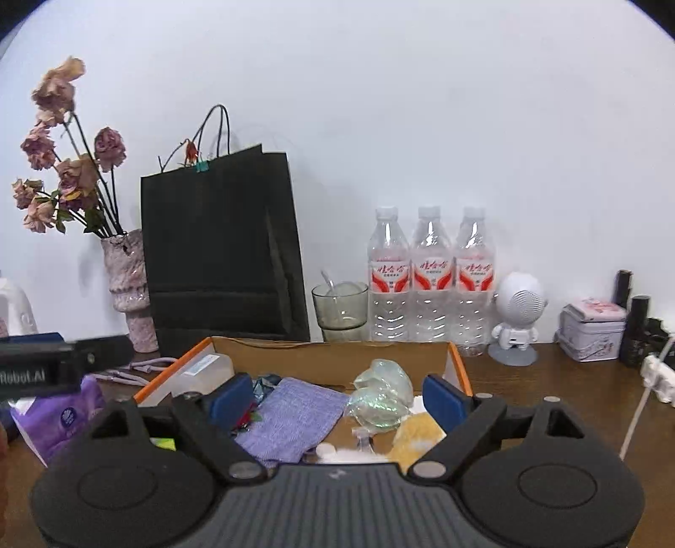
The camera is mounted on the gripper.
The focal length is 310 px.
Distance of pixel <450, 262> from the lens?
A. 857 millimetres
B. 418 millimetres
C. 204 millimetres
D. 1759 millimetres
B
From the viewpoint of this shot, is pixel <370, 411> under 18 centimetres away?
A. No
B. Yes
A
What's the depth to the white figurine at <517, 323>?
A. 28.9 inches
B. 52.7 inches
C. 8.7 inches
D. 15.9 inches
D
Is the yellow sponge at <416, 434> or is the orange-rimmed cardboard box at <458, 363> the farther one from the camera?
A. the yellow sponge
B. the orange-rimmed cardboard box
B
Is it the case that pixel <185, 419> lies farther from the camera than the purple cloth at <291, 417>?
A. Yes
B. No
B
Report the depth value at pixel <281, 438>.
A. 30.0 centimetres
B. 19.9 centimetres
A
